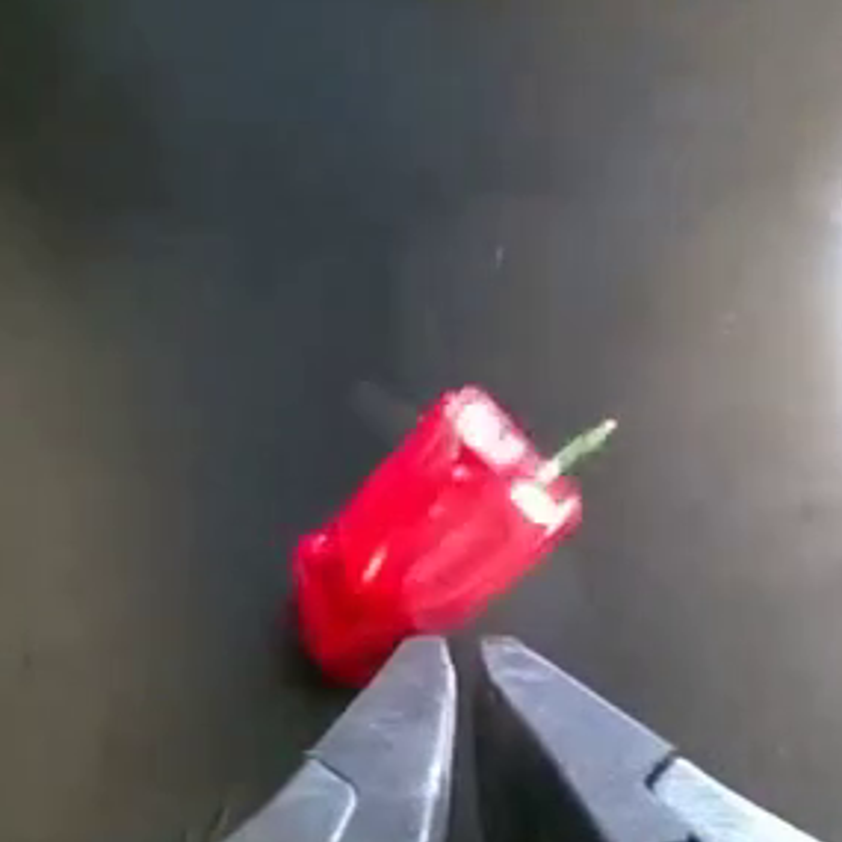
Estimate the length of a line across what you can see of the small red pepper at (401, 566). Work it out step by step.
Real size ≈ 3.8 cm
Opposite edges: (310, 658), (528, 440)
Size in the image = √((528 − 310)² + (658 − 440)²) = 308 px
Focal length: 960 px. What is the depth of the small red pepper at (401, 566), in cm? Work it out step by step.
Distance = focal length × real size ÷ size in the image = 960 × 3.8 ÷ 308 = 11.8 cm
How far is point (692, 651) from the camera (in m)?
0.138
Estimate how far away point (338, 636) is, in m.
0.115
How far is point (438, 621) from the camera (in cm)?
11.2
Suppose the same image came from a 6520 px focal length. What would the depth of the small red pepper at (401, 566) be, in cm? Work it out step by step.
Distance = focal length × real size ÷ size in the image = 6520 × 3.8 ÷ 308 = 80.4 cm
